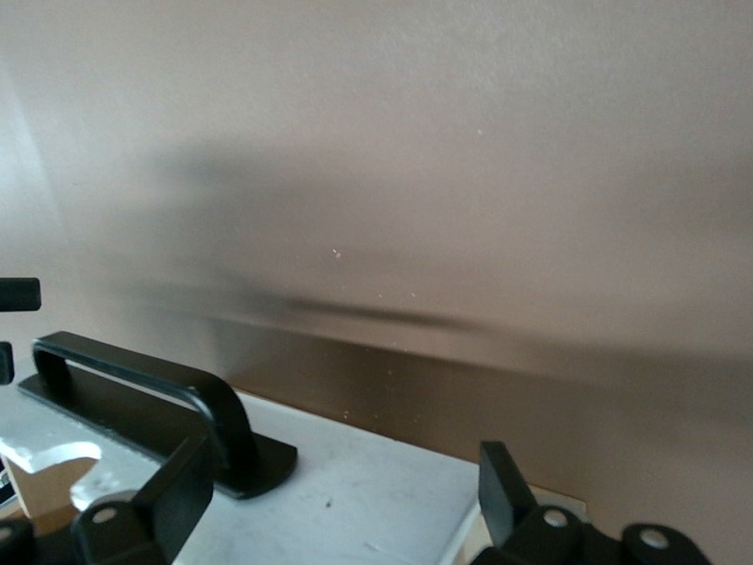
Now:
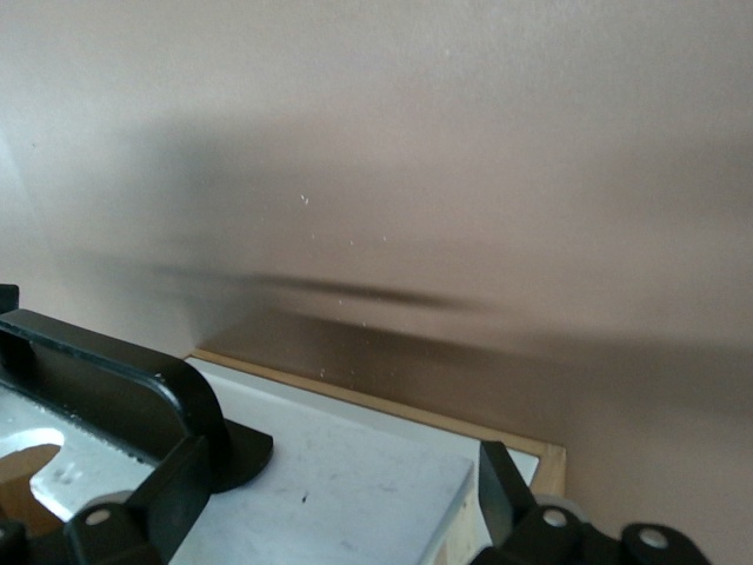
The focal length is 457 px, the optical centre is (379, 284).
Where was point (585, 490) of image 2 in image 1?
hidden
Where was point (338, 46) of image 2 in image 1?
[373, 112]
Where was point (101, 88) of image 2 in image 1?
[141, 134]
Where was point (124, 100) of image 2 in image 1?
[162, 146]
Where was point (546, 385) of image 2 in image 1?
[569, 439]
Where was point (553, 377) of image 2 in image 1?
[577, 432]
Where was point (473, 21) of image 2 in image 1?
[505, 99]
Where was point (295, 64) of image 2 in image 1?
[332, 125]
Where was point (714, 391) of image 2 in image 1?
[739, 456]
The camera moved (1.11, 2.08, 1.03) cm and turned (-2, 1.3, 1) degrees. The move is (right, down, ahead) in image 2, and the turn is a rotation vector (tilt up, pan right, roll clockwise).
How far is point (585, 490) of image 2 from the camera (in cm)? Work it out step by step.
In image 1: hidden, so can't triangulate
Depth: about 26.0 cm
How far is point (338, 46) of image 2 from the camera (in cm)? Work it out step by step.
In image 1: (373, 112)
Lens distortion: small
With the camera's turn undone = (373, 112) rotated by (2, -1.3, -1) degrees = (359, 94)
Parallax in y = 94 - 46 = 48 px
Pixels from centre = 94 - 284 = -190 px
Depth = (focal length * move down - pixels from centre * move ahead) / parallax = (457 * 2.08 - (-190) * 1.03) / 48 = (950.56 - (-195.7)) / 48 = 1146.26 / 48 = 23.9 cm
